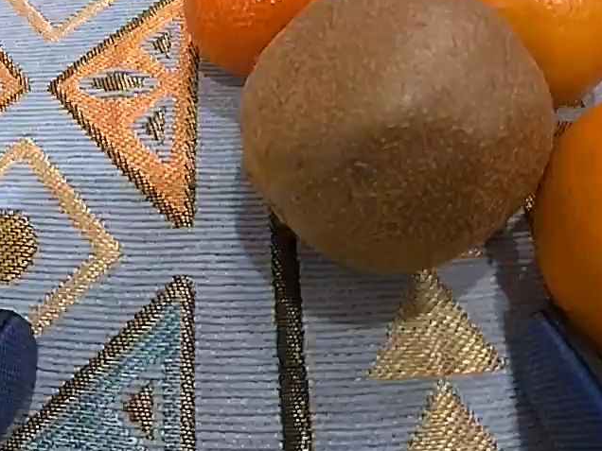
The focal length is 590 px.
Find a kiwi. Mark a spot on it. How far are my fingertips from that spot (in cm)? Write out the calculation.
Where the fingertips would meet: pixel (269, 307), depth ≈ 13.1 cm
Kiwi: pixel (399, 113), depth ≈ 9.1 cm
Ahead = object depth - fingertip depth = 9.1 - 13.1 = -4.0 cm
Right of the fingertips ≈ 2.1 cm
Down from the fingertips ≈ -4.1 cm
Total distance = √(ahead² + right² + down²) = √((-4.0)² + 2.1² + (-4.1)²) = 6.1 cm
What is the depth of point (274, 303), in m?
0.12
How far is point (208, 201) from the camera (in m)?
0.14
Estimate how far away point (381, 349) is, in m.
0.11
